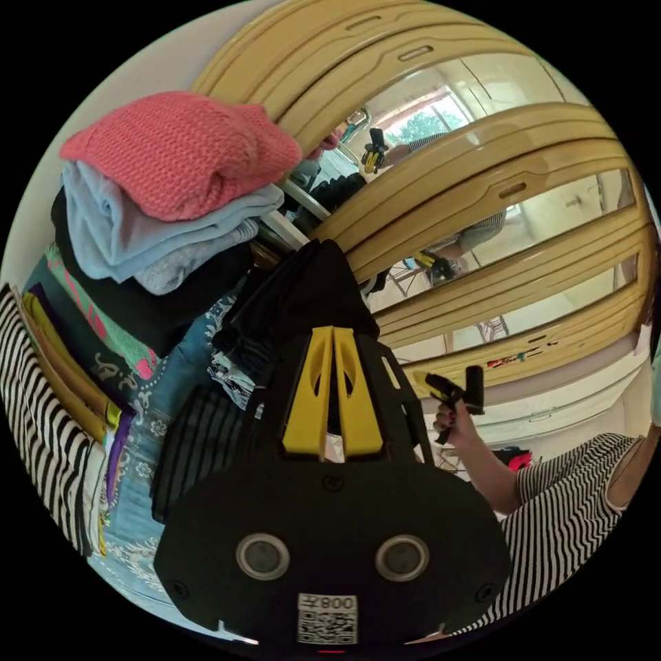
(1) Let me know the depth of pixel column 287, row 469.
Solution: approximately 5.0 cm
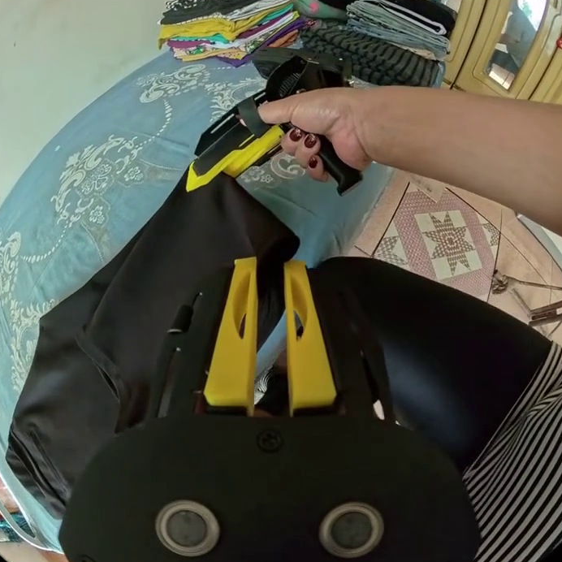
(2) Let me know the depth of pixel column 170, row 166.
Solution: approximately 50.3 cm
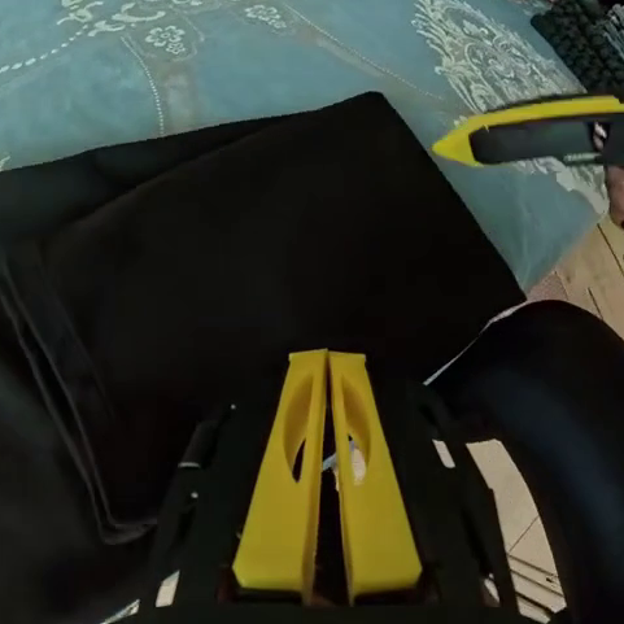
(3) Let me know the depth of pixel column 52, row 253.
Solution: approximately 25.0 cm
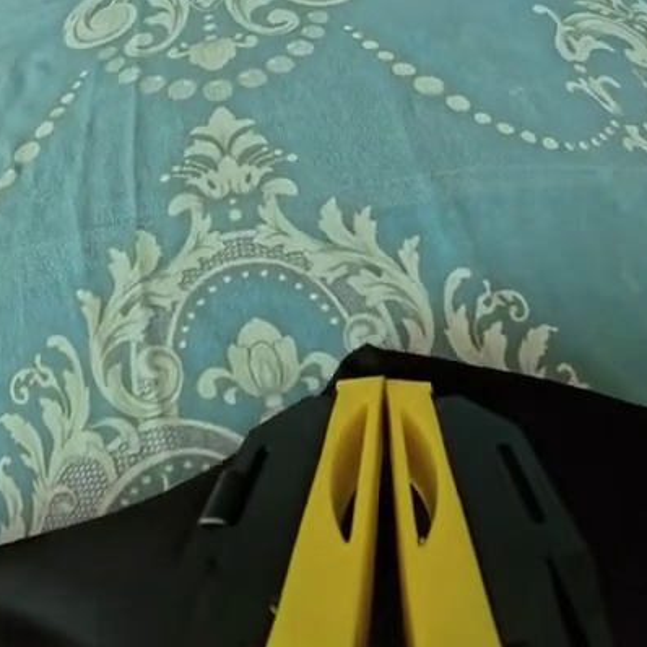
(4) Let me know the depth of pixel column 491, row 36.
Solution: approximately 40.0 cm
